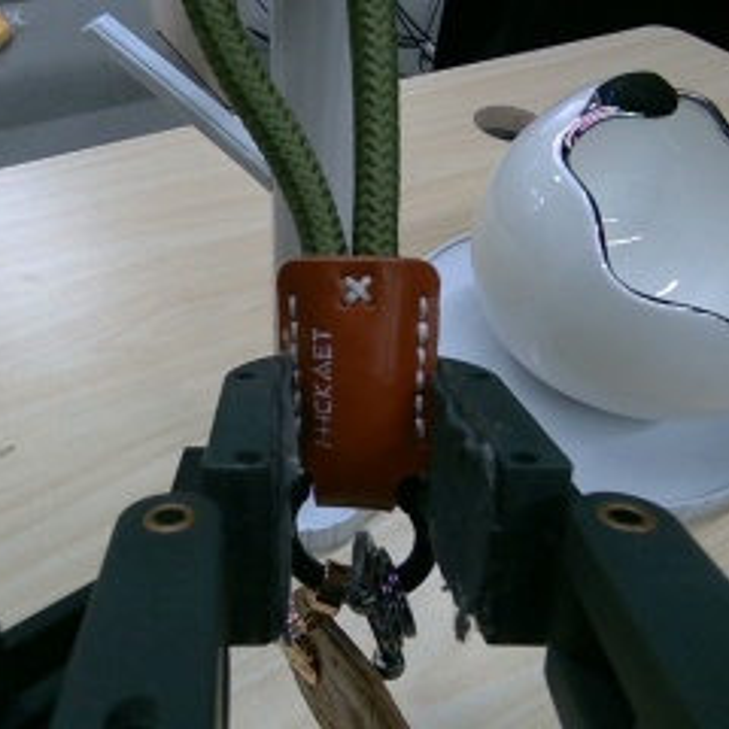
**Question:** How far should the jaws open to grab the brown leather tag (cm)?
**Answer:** roughly 2 centimeters

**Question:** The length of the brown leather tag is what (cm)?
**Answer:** roughly 4 centimeters

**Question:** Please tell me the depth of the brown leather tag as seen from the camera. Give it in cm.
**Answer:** roughly 10 centimeters

